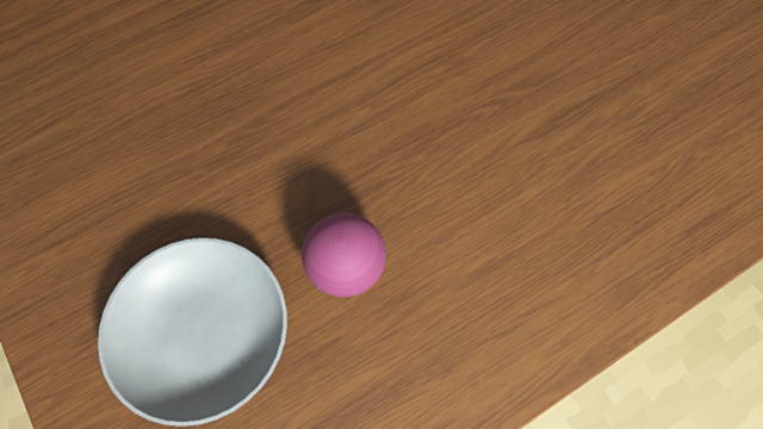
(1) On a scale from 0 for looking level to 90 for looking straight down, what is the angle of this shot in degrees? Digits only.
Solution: 68
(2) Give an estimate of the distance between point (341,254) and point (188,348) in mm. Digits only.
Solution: 164
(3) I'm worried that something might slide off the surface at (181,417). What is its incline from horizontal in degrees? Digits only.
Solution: 50
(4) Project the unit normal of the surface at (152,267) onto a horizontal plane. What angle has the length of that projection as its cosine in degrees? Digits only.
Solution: 39
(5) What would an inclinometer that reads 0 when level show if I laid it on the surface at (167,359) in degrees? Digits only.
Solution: 0
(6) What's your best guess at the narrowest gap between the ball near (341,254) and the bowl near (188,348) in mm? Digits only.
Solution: 25
